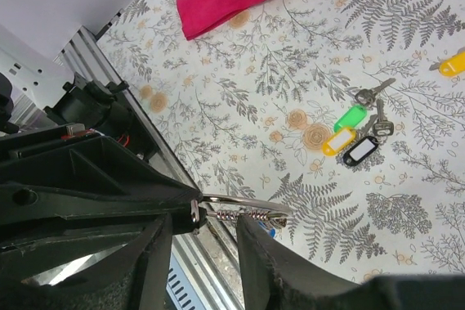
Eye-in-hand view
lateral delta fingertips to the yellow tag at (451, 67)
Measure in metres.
Right by 0.301 m

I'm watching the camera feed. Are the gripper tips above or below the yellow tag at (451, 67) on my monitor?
Below

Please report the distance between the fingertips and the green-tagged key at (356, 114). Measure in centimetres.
35.8 cm

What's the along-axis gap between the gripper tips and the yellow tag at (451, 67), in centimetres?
27.5 cm

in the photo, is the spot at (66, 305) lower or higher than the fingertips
Lower

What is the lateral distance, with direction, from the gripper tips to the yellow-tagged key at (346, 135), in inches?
Right by 7.3 in

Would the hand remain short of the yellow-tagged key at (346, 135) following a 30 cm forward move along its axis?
No

